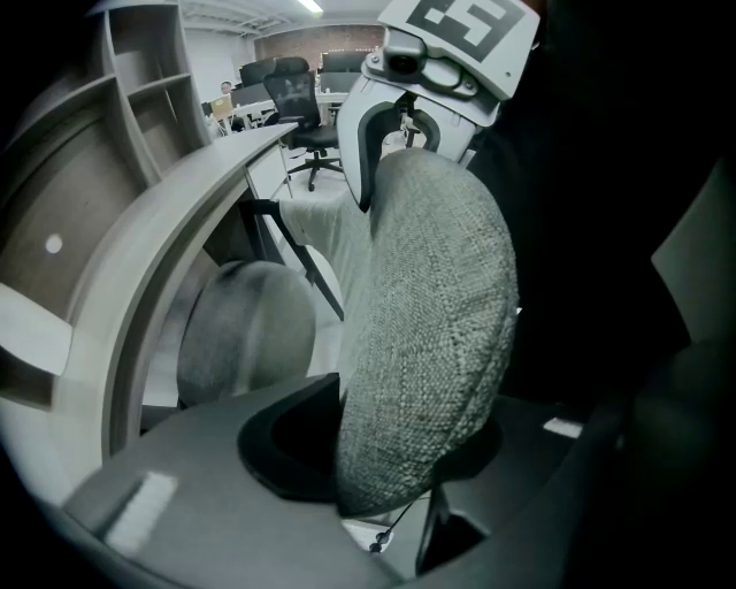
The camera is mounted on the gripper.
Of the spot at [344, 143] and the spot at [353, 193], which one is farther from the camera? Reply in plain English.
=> The spot at [353, 193] is more distant.
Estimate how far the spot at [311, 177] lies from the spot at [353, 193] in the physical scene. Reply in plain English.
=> Close to 164.2 cm.
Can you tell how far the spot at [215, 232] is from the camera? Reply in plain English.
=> Looks like 48.3 cm.
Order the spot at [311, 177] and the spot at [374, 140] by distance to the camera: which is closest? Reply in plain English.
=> The spot at [374, 140] is closer to the camera.
